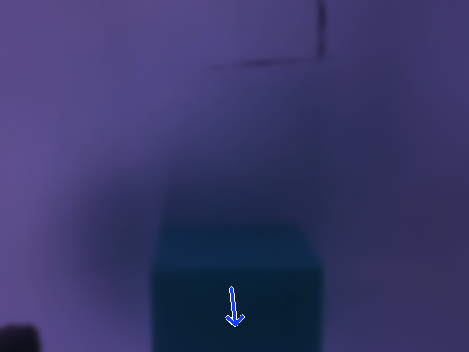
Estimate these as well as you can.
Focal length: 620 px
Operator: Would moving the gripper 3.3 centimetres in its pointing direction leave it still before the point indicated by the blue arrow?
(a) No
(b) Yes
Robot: (a) No
